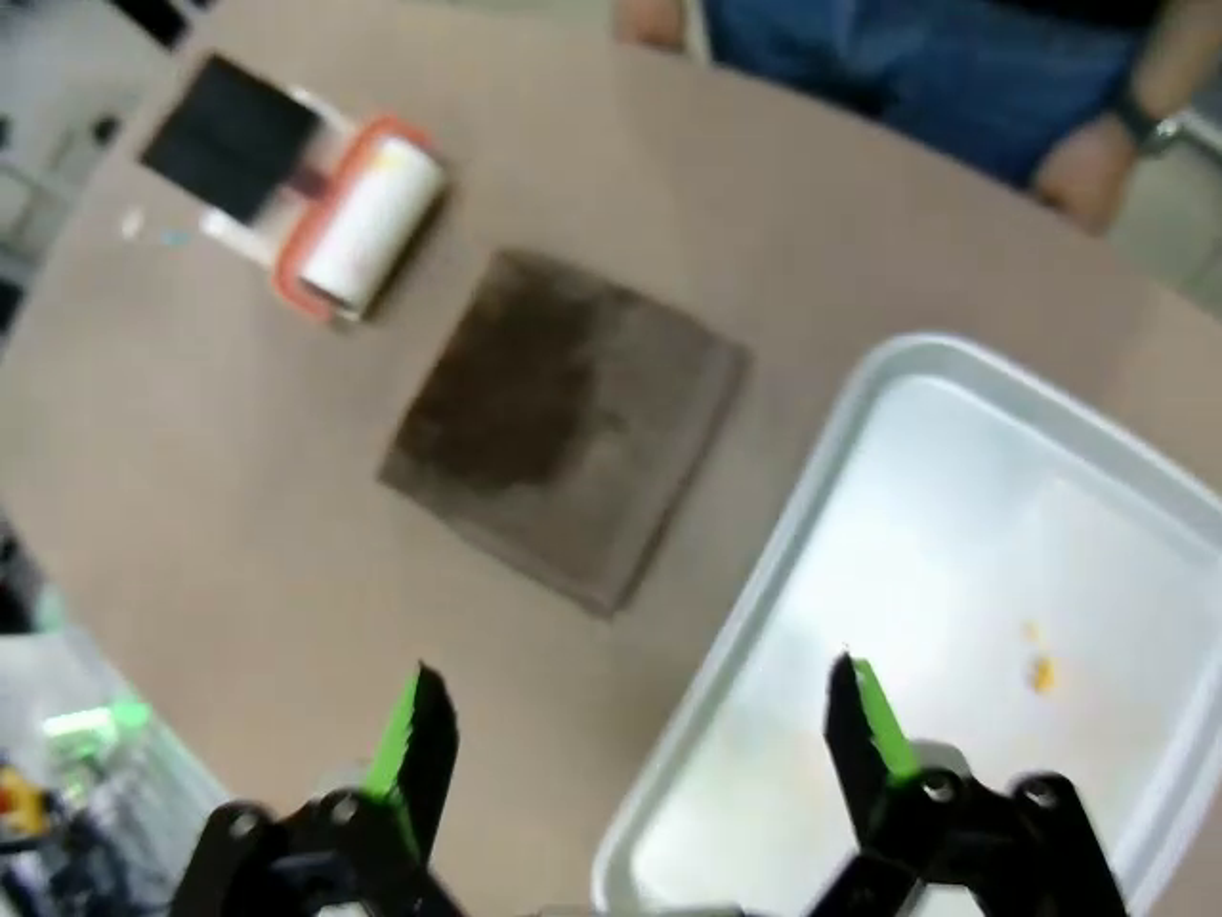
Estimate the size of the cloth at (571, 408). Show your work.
True size ≈ 16.4 cm
Edges: (492, 552), (636, 292)
Size in the image = √((636 − 492)² + (552 − 292)²) = 297 px
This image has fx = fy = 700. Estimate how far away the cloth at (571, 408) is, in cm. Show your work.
Depth = focal length × true size ÷ size in the image = 700 × 16.4 ÷ 297 = 38.7 cm
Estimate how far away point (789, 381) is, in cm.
36.4
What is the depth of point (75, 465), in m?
0.476
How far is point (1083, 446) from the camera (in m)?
0.315
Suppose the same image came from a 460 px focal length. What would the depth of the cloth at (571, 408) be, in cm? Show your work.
Depth = focal length × true size ÷ size in the image = 460 × 16.4 ÷ 297 = 25.4 cm
